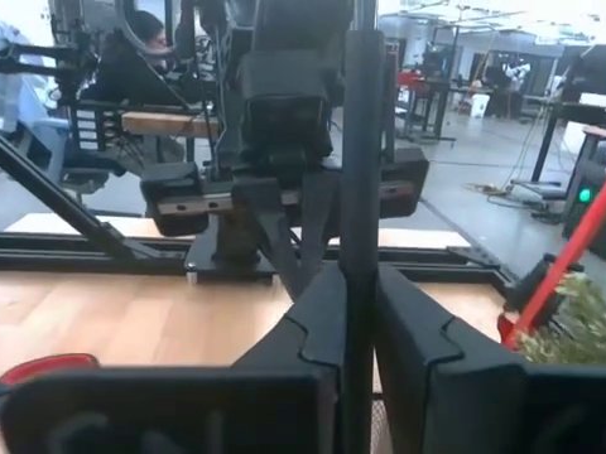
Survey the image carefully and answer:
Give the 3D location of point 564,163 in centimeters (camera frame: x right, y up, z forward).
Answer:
(246.9, 60.1, 371.9)

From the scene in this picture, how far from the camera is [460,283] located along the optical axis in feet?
1.890

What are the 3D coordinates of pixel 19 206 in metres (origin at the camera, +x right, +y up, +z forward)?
(-1.772, 0.131, 2.584)

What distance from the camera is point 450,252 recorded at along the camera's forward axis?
2.039ft

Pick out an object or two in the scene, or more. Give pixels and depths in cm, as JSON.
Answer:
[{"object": "slim black pen", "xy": [357, 164], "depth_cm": 9.7}]

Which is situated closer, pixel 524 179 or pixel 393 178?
pixel 393 178

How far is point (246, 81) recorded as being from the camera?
9.55 inches

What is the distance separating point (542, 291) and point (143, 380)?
36.8 centimetres

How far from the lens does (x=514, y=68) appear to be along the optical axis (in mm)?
4241

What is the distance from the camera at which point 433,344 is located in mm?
67

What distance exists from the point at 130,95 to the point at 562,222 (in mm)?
3415

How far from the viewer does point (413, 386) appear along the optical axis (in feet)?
0.237

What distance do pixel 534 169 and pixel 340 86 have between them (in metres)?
4.293

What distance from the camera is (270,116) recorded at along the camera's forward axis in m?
0.247

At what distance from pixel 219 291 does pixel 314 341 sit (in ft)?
1.500

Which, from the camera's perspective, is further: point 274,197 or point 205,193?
point 205,193

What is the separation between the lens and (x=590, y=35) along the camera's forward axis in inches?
149.25

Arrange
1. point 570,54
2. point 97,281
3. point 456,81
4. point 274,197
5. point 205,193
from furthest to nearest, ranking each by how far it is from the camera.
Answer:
point 456,81 > point 570,54 > point 97,281 > point 205,193 > point 274,197
